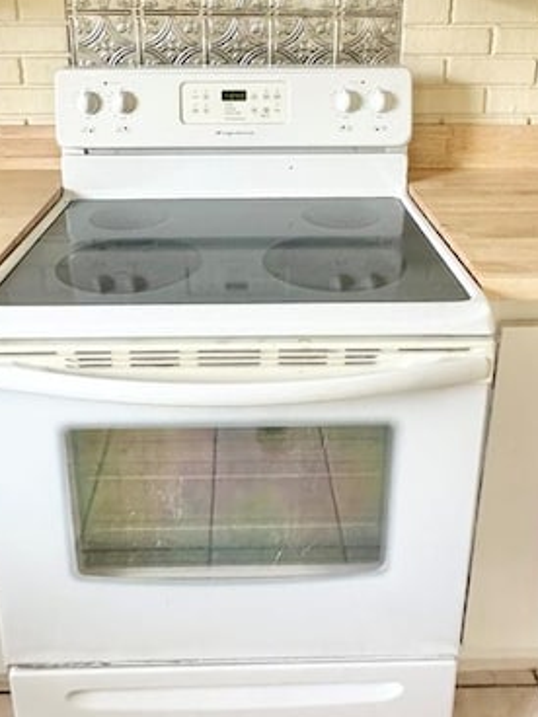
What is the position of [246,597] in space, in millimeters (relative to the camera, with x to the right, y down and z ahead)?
(-37, 367, 1309)

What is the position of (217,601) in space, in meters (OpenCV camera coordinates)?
(-0.08, 0.37, 1.31)

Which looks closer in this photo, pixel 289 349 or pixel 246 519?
pixel 289 349

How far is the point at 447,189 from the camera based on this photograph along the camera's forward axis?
1.50 meters

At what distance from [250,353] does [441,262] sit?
0.40 metres

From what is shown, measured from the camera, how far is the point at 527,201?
1.44 meters

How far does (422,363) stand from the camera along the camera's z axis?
108cm

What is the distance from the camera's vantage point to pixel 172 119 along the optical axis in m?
1.42

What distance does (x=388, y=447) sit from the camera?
1.19m

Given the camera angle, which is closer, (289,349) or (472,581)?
(289,349)

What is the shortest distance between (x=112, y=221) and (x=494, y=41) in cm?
92

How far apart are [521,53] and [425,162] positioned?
1.05 ft

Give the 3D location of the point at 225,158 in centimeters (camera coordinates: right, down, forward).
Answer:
(-9, -42, 146)

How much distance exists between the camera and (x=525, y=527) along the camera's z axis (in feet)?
4.56

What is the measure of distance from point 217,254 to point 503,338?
0.50 meters

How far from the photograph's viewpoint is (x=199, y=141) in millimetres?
1438

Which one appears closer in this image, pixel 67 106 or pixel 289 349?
pixel 289 349

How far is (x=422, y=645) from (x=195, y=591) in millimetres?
398

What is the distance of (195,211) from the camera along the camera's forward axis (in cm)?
144

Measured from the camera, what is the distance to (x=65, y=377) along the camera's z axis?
1.07 m

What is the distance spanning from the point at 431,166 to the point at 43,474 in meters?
1.05
